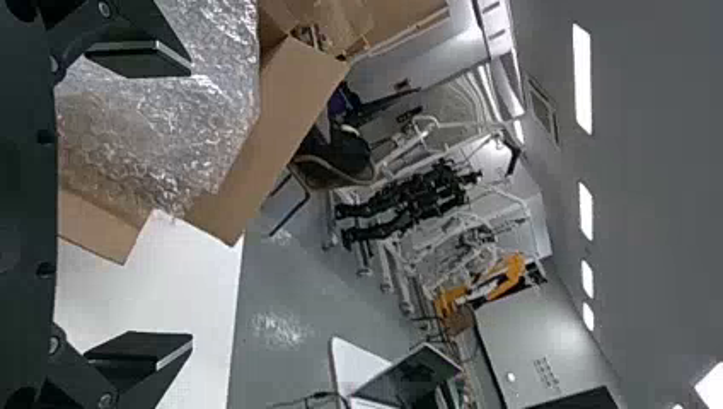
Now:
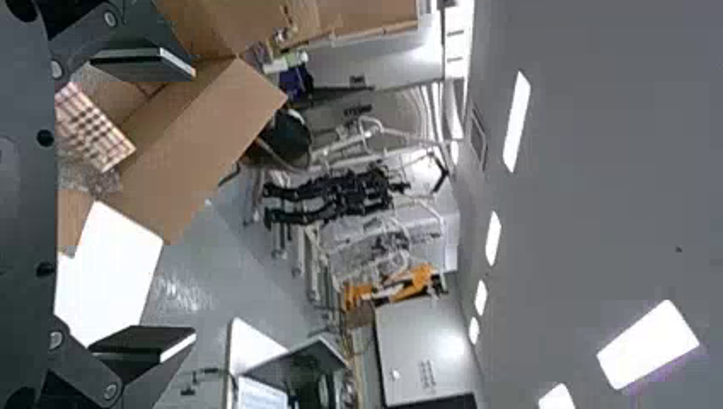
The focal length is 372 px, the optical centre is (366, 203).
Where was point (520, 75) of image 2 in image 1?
[576, 28]
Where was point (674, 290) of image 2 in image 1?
out of view
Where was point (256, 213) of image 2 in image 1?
[334, 237]
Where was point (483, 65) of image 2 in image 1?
[530, 31]
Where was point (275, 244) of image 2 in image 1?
[358, 264]
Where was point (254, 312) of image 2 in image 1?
[353, 333]
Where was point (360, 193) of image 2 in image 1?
[431, 193]
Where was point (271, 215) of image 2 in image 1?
[349, 235]
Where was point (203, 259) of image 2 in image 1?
[294, 289]
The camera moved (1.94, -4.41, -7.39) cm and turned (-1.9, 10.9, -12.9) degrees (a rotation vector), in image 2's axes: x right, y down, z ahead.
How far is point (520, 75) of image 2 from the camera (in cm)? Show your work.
Same point in image 1: (576, 28)
Lens distortion: small
Corrected for the turn = (576, 28) rotated by (1.9, -10.9, 12.9) degrees = (525, 70)
Disparity in x = 525 - 520 = 5 px, too small to triangulate
Depth by eye ≈ 373.1 cm
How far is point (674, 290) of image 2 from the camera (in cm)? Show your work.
Same point in image 1: out of view, so can't triangulate
Depth by eye ≈ 218.2 cm
